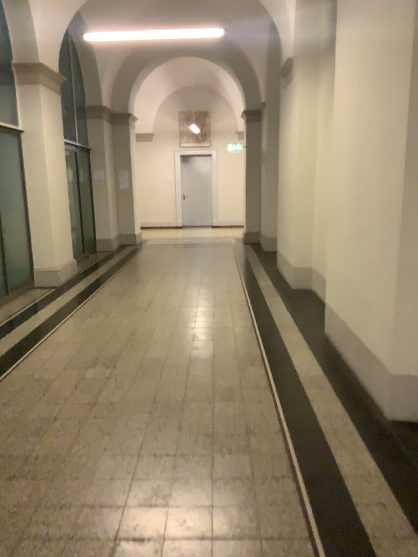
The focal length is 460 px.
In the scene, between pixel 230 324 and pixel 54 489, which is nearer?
pixel 54 489

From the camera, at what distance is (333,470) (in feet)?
7.57

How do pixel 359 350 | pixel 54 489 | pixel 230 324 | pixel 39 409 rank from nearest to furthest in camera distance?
pixel 54 489 → pixel 39 409 → pixel 359 350 → pixel 230 324

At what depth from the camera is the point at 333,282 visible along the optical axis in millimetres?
4156

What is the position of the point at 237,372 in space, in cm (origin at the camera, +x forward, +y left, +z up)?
(355, -23, -77)

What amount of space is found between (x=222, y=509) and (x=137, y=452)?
632mm

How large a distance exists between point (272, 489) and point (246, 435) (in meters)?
0.49

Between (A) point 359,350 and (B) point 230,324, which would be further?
(B) point 230,324

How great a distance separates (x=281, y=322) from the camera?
478 cm

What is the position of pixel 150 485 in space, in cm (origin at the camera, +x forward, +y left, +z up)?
(223, 28, -103)

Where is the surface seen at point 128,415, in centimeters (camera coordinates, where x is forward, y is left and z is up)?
(290, 50, -91)

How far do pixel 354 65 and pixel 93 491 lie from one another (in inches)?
129

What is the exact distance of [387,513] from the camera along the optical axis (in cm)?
201

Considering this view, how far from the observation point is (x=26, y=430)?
2.74 metres

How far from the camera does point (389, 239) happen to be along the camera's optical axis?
8.97 ft

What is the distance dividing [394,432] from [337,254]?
5.74 ft

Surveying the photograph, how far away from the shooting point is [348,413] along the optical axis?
2873 millimetres

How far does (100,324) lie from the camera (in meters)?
4.78

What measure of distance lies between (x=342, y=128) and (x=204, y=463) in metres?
2.84

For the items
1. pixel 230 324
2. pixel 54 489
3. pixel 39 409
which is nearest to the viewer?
pixel 54 489

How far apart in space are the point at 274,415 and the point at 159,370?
3.56 ft

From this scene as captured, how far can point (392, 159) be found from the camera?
269 cm
